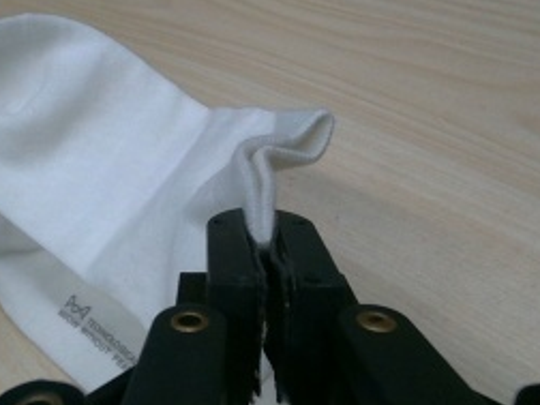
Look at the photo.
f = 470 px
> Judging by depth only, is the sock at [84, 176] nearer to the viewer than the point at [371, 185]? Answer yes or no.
yes
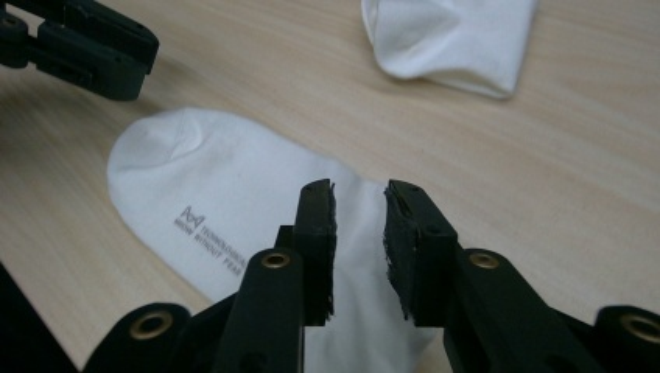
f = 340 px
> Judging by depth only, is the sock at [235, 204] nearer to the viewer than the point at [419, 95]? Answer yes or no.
yes
